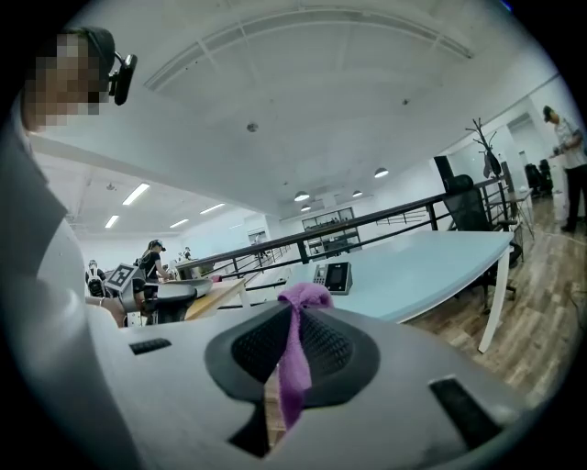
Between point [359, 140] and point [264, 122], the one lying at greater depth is point [359, 140].
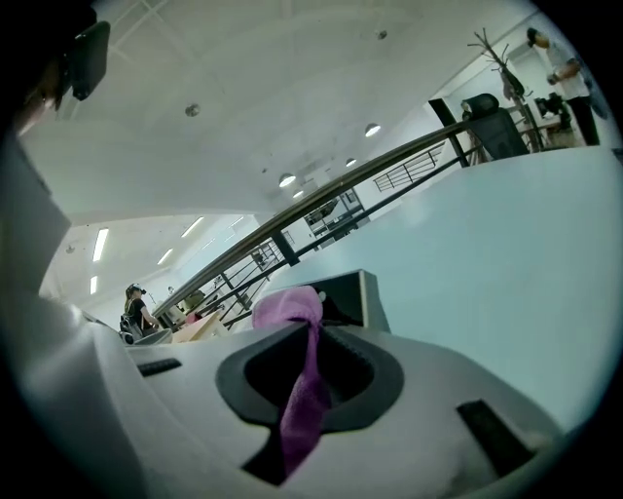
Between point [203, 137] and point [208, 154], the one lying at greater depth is point [208, 154].
